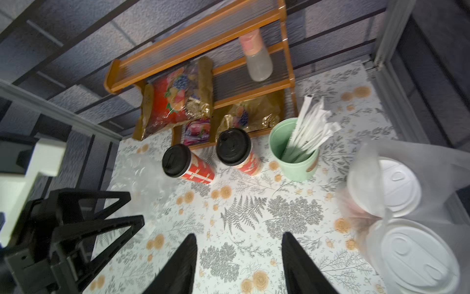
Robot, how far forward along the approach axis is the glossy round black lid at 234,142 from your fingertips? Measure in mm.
283

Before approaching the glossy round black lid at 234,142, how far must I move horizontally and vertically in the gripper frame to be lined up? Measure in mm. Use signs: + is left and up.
(+10, -71)

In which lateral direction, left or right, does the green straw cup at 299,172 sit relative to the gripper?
right

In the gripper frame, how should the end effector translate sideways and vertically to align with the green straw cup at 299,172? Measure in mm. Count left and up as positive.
(-142, -129)

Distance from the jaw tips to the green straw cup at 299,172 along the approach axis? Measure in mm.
258

